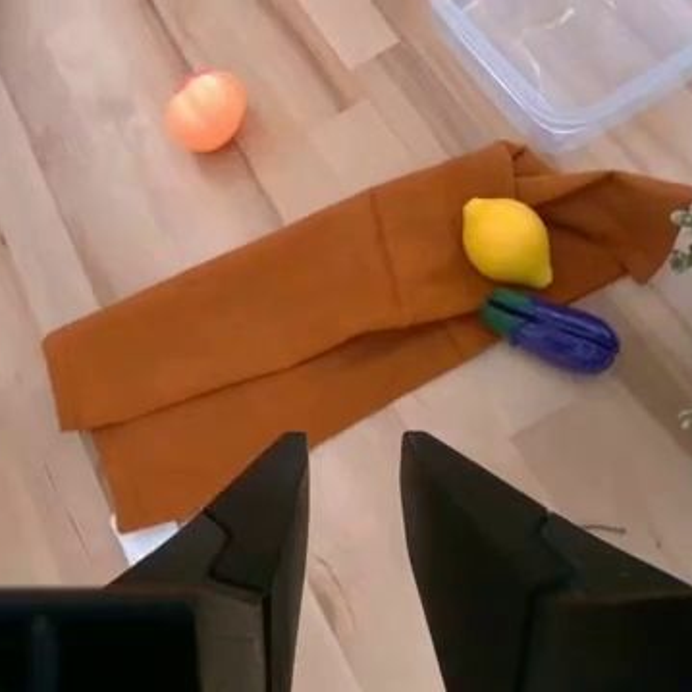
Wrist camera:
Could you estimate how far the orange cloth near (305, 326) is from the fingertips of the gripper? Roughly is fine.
11 inches

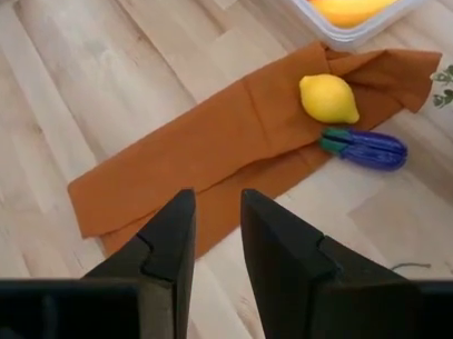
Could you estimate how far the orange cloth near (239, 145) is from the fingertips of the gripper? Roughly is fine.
10 inches

